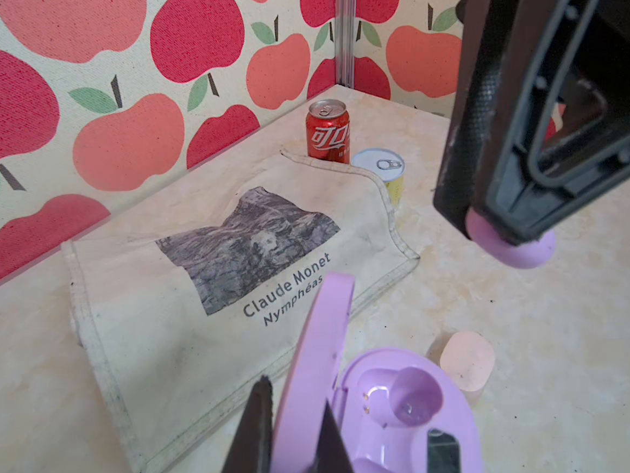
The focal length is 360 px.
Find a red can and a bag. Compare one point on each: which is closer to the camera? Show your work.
Red can: pixel (327, 134), depth ≈ 51.8 cm
Bag: pixel (167, 322), depth ≈ 31.6 cm
Comparison: 31.6 < 51.8
Answer: bag
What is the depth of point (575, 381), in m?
0.336
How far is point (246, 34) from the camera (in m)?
0.692
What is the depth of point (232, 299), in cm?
34.8
